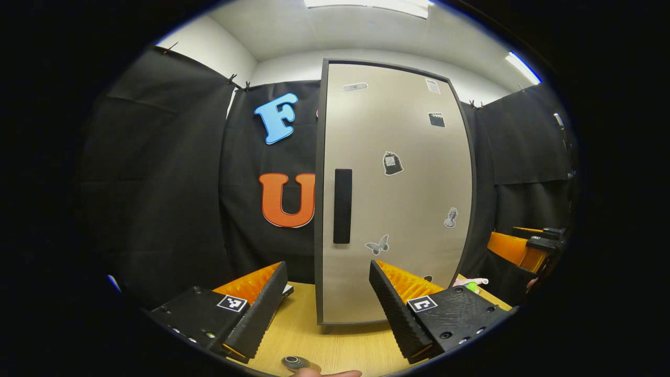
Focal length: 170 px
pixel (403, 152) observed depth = 30.8 cm.
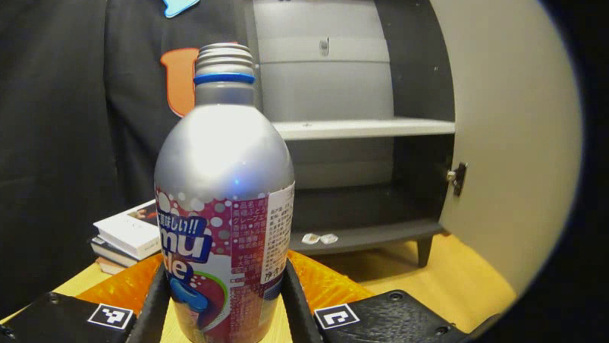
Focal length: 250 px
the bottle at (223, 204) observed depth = 7.6 cm.
